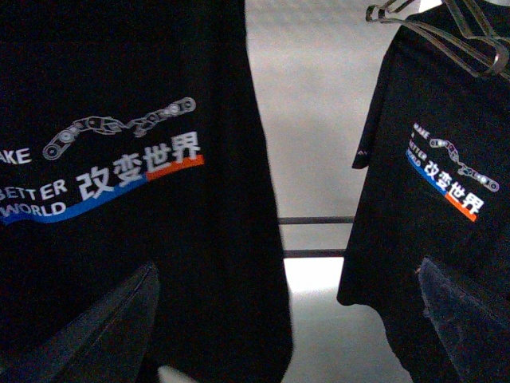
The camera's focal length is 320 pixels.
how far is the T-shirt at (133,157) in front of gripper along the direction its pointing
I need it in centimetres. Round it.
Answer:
22 cm
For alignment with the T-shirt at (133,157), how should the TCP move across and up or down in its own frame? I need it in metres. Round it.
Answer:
Left 0.13 m and down 0.06 m
